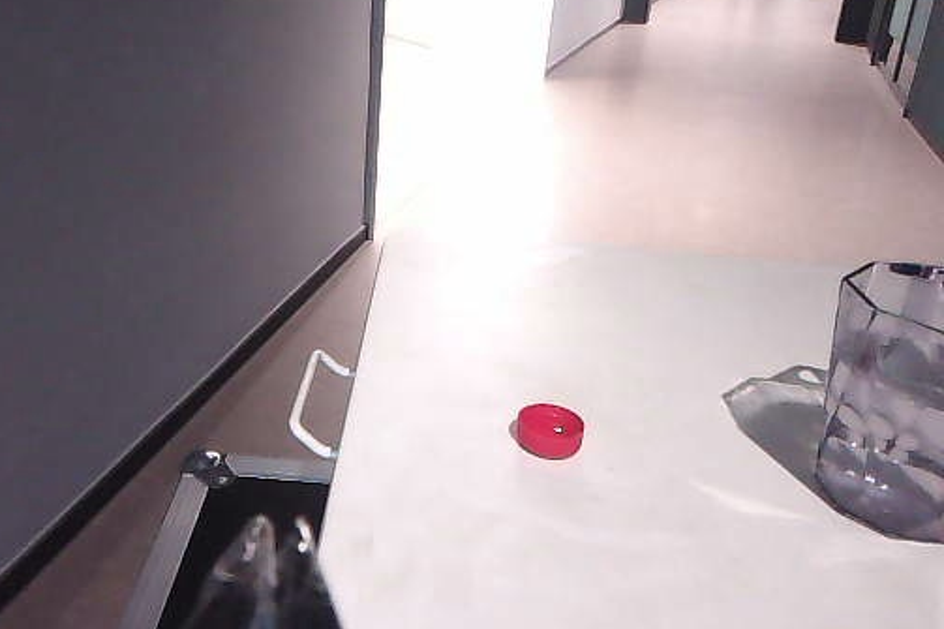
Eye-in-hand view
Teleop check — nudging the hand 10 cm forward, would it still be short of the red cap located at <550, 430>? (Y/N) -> Y.
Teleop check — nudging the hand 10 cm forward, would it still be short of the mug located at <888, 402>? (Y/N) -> Y.
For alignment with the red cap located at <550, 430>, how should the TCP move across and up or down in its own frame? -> Shift 103 mm to the right and 223 mm down.
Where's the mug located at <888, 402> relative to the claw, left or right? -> Right, no doubt.
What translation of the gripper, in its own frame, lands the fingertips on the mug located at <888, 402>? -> The hand-frame displacement from the fingertips to the mug located at <888, 402> is 235 mm to the right, 171 mm down and 222 mm forward.
